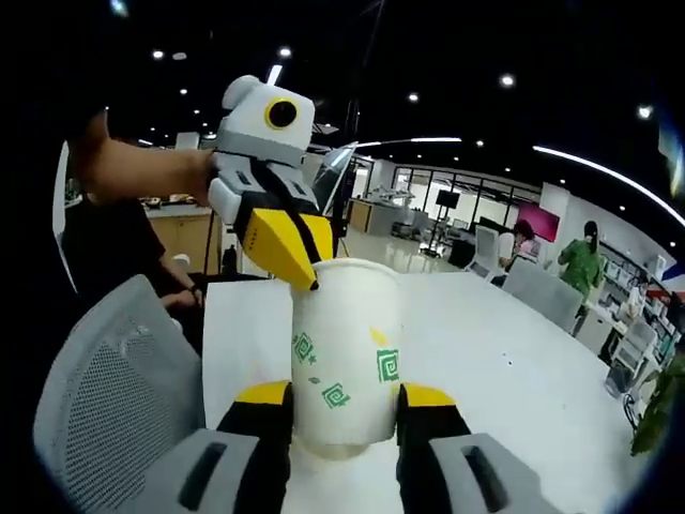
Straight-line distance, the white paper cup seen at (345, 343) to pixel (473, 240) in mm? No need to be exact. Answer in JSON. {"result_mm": 4819}
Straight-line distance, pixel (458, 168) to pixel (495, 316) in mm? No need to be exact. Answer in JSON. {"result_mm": 5781}
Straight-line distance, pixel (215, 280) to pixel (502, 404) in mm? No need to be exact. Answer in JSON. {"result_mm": 1031}
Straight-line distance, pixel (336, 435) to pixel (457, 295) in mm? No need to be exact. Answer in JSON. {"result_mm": 807}
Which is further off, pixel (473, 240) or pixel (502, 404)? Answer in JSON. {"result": "pixel (473, 240)"}
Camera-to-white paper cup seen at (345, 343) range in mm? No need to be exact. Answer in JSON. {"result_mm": 94}
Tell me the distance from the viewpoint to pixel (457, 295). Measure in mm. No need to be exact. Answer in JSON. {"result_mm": 761}
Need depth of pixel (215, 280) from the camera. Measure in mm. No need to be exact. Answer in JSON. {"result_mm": 850}
